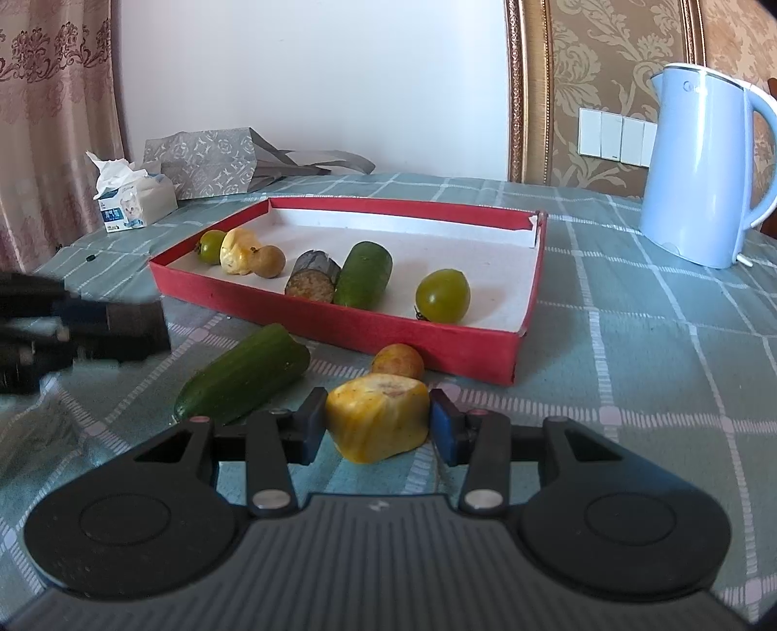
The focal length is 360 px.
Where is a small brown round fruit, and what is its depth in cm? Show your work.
Location: (397, 361)
Opposite edges: (375, 356), (424, 364)
Apparent size = √((424 − 375)² + (364 − 356)²) = 50 px
True size ≈ 2.5 cm
Depth = focal length × true size / apparent size = 360 × 2.5 / 50 = 18.0 cm
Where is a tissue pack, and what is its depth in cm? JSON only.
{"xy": [137, 204], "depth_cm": 49.3}
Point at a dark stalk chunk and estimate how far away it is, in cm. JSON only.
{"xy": [311, 281], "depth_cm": 23.8}
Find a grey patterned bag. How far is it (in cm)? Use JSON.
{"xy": [208, 160], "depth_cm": 56.8}
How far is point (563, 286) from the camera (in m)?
0.27
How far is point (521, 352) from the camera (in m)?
0.21
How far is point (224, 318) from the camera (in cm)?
26.0
